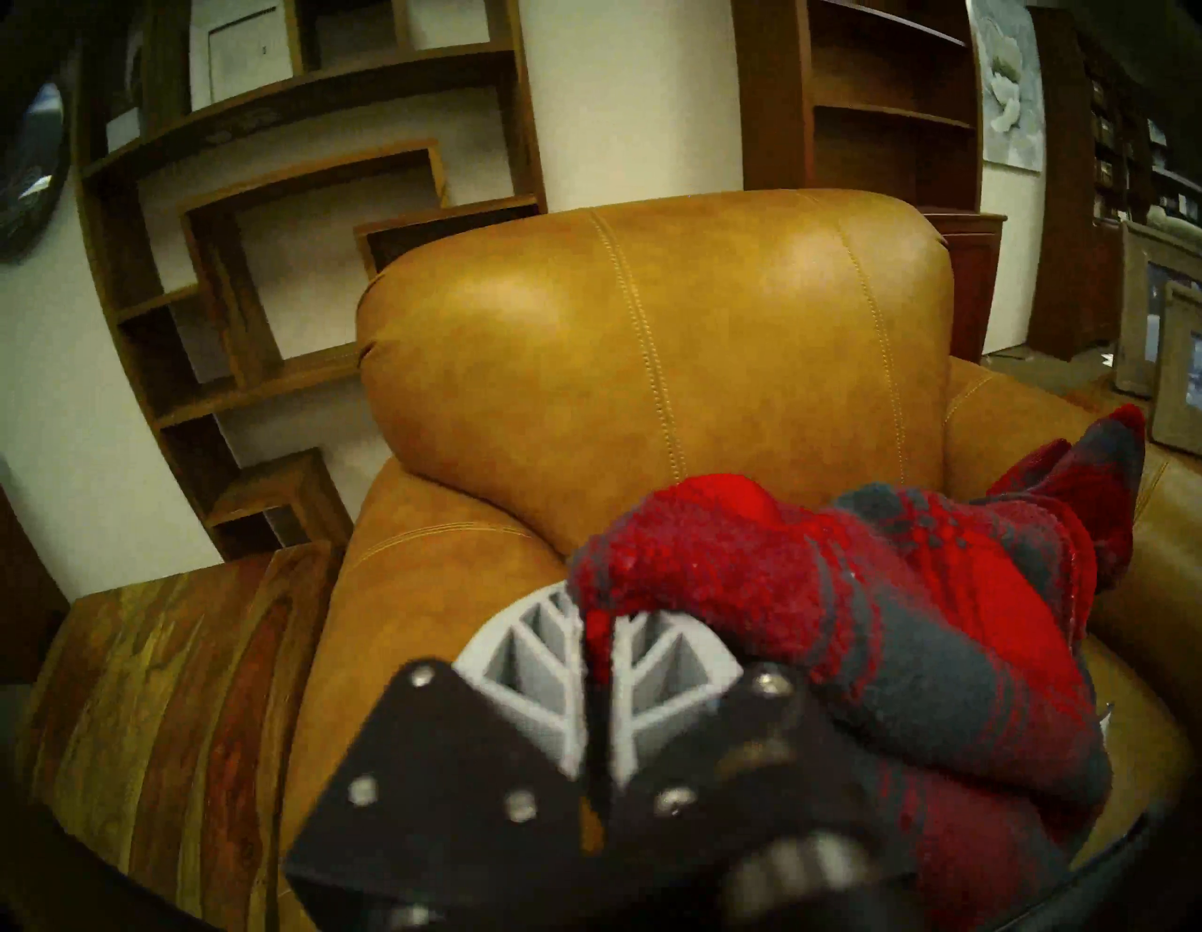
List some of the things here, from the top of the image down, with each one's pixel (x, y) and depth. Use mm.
- wooden shelf unit: [403, 71]; 863 mm
- wooden shelf unit: [882, 96]; 1408 mm
- wooden side table: [973, 239]; 1339 mm
- wooden shelf unit: [379, 244]; 1040 mm
- wooden shelf unit: [228, 291]; 975 mm
- brown wooden bookcase: [190, 355]; 1155 mm
- wooden shelf unit: [303, 372]; 1104 mm
- tan leather armchair: [527, 383]; 435 mm
- wooden shelf unit: [299, 494]; 1197 mm

